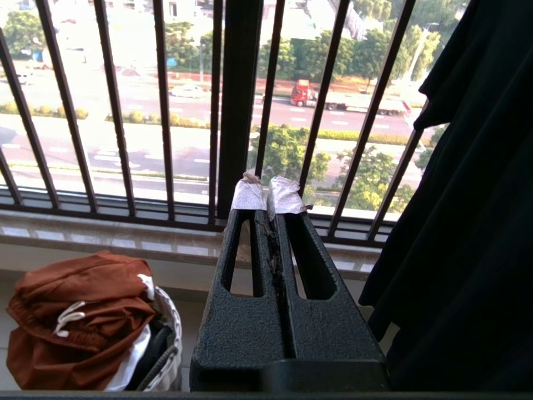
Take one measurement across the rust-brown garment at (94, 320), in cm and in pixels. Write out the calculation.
Actual span ≈ 27.0 cm
Edges: (15, 320), (150, 320)
Span in the image = 150 − 15 = 135 px
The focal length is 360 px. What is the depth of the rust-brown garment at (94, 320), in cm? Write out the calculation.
Depth = focal length × actual span / span in the image = 360 × 27.0 / 135 = 72.0 cm
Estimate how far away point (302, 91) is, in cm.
86.7
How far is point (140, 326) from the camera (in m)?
0.767
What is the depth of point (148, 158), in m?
1.049
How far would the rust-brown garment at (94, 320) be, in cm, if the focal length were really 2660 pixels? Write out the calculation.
Depth = focal length × actual span / span in the image = 2660 × 27.0 / 135 = 532.0 cm
